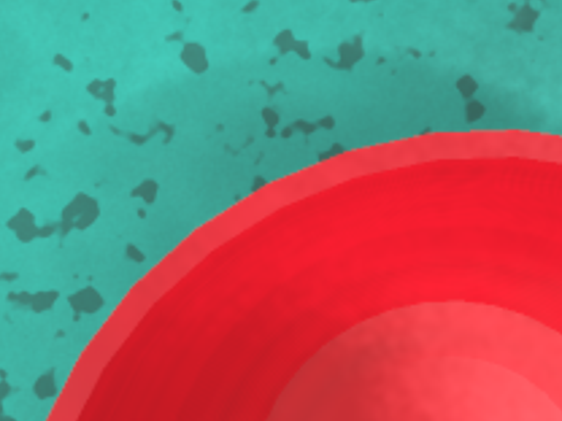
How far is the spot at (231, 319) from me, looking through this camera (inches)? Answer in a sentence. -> It's about 6.6 inches away.
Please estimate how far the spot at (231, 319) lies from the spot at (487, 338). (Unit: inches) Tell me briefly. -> Roughly 1.5 inches.
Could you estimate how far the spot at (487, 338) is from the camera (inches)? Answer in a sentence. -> The depth is 7.1 inches.
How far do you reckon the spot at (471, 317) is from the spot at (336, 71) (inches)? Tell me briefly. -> About 1.6 inches.
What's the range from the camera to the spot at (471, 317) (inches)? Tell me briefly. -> Depth: 7.1 inches.
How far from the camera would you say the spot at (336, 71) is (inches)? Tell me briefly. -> Approximately 7.1 inches.
